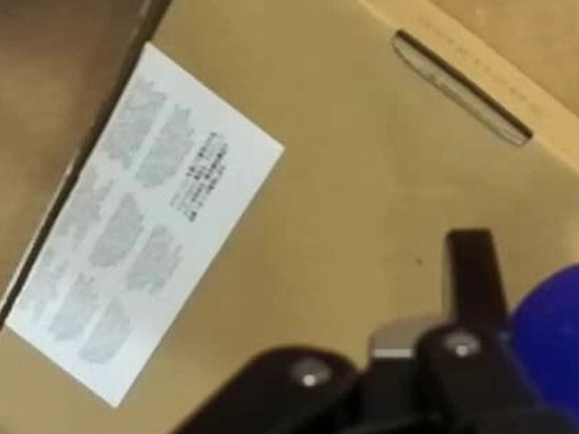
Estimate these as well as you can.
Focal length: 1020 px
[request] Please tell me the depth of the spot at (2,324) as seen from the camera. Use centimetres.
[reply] Close to 37.2 centimetres.
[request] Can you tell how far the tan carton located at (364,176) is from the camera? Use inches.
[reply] Roughly 10.8 inches from the viewpoint.
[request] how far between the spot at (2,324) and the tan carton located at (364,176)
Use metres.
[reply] About 0.161 metres.
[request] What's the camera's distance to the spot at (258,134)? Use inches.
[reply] I'd estimate 11.3 inches.
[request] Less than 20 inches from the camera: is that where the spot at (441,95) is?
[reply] yes
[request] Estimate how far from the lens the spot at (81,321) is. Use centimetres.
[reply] I'd estimate 34.7 centimetres.
